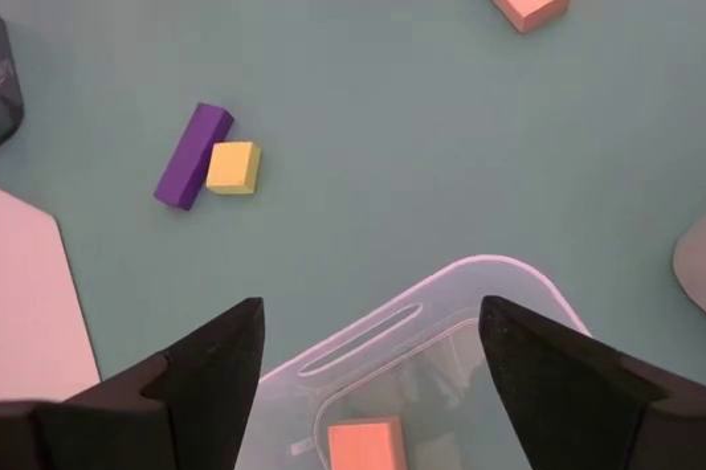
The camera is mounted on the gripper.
<question>To list the salmon-orange block seen at (367, 452) after the purple bar when naming things across the image from one edge to the other, which edge, right or left, do you begin at?</question>
<answer>Left.</answer>
<question>In a horizontally mirrored copy of this shot, the purple bar sits on which side of the salmon-orange block seen at (367, 452), right or left?</question>
<answer>Right.</answer>
<question>If fog creeps into the image from the top edge, which of the salmon-orange block seen at (367, 452) or the purple bar is swallowed first?</question>
<answer>The purple bar.</answer>
<question>Is the sign of range_to(the salmon-orange block seen at (367, 452)) minus range_to(the purple bar) positive or negative?</question>
<answer>Negative.</answer>
